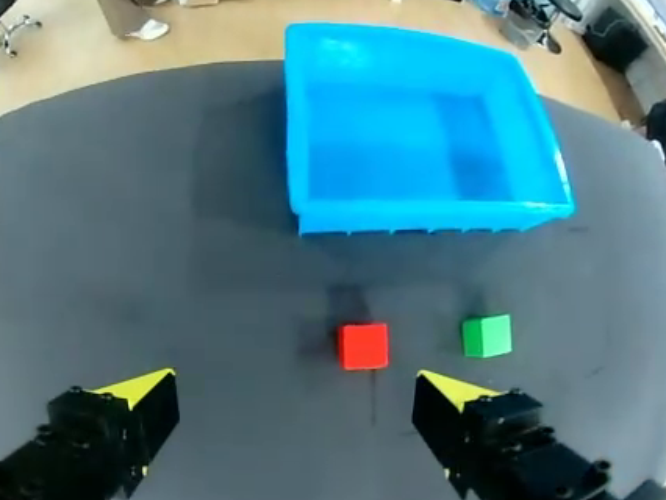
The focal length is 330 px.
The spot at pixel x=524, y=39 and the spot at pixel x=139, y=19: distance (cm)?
196.3 cm or so.
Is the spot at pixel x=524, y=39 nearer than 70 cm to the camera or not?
No.
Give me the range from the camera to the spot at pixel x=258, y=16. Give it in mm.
That's 1192 mm.
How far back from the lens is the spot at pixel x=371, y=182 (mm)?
Close to 268 mm.
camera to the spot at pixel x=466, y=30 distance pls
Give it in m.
Somewhere near 1.347 m.
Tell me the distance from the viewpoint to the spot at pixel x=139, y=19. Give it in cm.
103.3 cm.
